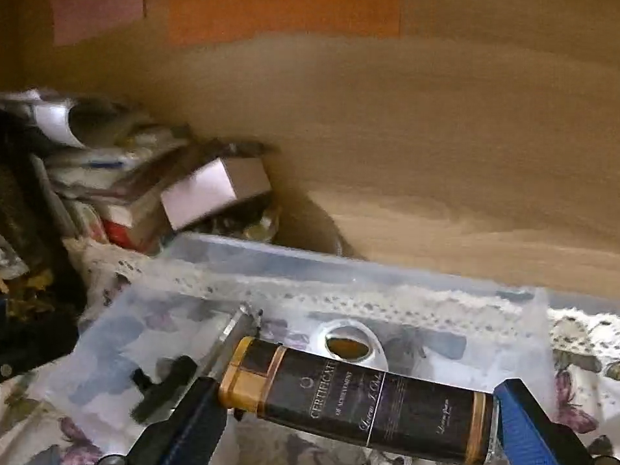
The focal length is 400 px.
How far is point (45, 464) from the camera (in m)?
0.192
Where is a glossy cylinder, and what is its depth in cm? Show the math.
Location: (361, 402)
Endpoints: (350, 444), (368, 367)
Span in pixels = √((368 - 350)² + (444 - 367)²) = 79 px
Physical span ≈ 2.2 cm
Distance from the camera = focal length × physical span / span in pixels = 400 × 2.2 / 79 = 11.1 cm
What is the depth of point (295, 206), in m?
0.375
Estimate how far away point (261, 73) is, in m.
0.300
